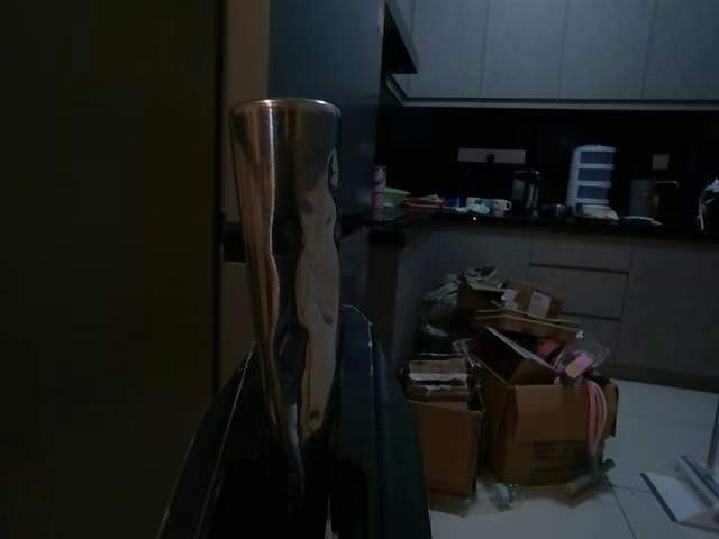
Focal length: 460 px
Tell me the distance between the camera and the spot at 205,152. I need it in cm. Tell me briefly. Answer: Somewhere near 53.2 centimetres.
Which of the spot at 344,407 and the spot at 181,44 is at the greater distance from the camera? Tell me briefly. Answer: the spot at 181,44
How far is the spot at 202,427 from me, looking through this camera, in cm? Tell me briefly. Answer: Close to 7.2 centimetres.
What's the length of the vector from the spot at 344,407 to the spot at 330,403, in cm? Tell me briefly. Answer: About 0.3 centimetres.
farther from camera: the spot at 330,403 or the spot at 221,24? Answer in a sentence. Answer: I think the spot at 221,24.
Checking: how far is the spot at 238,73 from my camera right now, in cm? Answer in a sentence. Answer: I'd estimate 50.6 centimetres.
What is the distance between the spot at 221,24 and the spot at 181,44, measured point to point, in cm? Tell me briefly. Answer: Just about 5.4 centimetres.
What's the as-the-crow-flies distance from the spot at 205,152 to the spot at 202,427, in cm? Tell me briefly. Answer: Around 51.0 centimetres.
